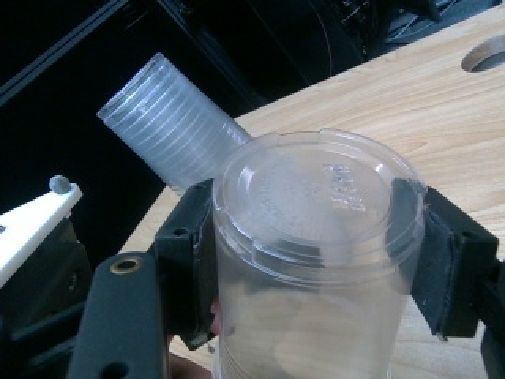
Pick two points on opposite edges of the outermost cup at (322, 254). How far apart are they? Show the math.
Actual size ≈ 4.9 cm
Edges: (216, 254), (418, 254)
Size in the image = 418 - 216 = 202 px
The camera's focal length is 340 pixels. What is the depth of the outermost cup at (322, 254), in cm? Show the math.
Distance from the camera = focal length · actual size / size in the image = 340 · 4.9 / 202 = 8.2 cm
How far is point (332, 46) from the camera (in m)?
1.51
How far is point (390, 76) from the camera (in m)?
0.39
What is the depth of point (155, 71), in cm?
18.4
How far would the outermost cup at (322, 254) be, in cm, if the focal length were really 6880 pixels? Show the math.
Distance from the camera = focal length · actual size / size in the image = 6880 · 4.9 / 202 = 166.9 cm
